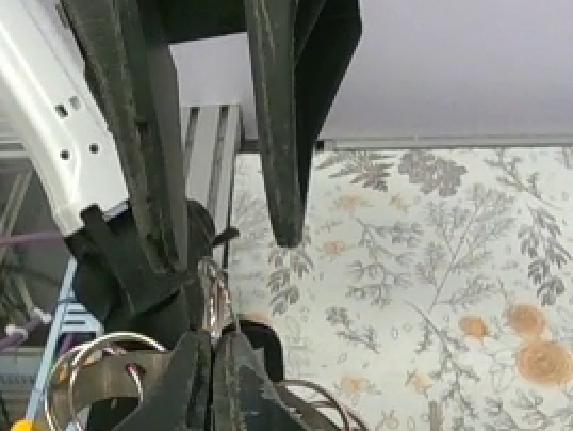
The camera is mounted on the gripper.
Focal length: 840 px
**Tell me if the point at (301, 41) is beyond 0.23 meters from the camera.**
No.

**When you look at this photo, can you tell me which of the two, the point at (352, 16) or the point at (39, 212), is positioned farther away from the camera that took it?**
My answer is the point at (39, 212).

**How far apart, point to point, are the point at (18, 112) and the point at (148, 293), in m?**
Straight line: 0.135 meters.

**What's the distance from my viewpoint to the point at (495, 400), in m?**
About 0.578 meters.

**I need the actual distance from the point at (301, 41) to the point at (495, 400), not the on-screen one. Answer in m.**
It's about 0.450 meters.

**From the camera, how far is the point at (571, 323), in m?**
I'd say 0.626 meters.

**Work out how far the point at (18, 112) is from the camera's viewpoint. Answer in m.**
It's 0.493 meters away.

